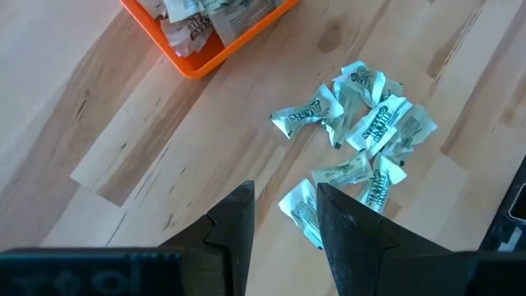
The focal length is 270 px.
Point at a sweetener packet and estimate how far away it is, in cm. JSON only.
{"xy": [373, 131], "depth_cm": 24.3}
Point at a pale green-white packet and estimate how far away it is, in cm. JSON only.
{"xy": [389, 175], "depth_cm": 24.4}
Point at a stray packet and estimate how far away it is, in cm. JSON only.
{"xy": [291, 118], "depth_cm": 22.8}
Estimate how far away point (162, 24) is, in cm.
19.6
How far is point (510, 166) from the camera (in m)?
0.284
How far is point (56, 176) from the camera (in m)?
0.198
